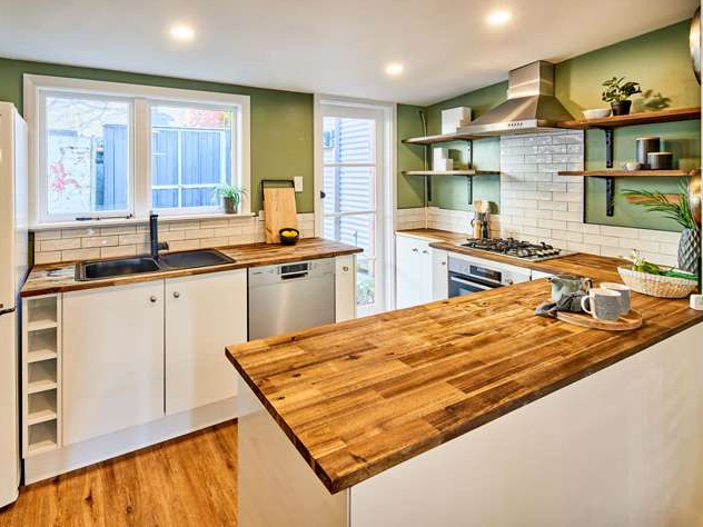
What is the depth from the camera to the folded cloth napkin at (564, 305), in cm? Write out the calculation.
Opposite edges: (534, 312), (583, 306)
Actual size across the view ≈ 18.5 cm
Apparent size = √((583 - 534)² + (312 - 306)²) = 49 px
Focal length ≈ 440 px
Depth = focal length · actual size / apparent size = 440 · 18.5 / 49 = 166.1 cm
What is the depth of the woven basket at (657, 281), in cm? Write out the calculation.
Opposite edges: (619, 276), (696, 289)
Actual size across the view ≈ 33.6 cm
Apparent size = √((696 - 619)² + (289 - 276)²) = 78 px
Depth = focal length · actual size / apparent size = 440 · 33.6 / 78 = 189.5 cm
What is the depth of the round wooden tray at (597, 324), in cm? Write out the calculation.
Opposite edges: (559, 320), (643, 319)
Actual size across the view ≈ 29.8 cm
Apparent size = √((643 - 559)² + (320 - 319)²) = 84 px
Depth = focal length · actual size / apparent size = 440 · 29.8 / 84 = 156.1 cm
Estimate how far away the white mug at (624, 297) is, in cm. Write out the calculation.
Opposite edges: (604, 282), (627, 314)
Actual size across the view ≈ 13.9 cm
Apparent size = √((627 - 604)² + (314 - 282)²) = 39 px
Depth = focal length · actual size / apparent size = 440 · 13.9 / 39 = 156.8 cm
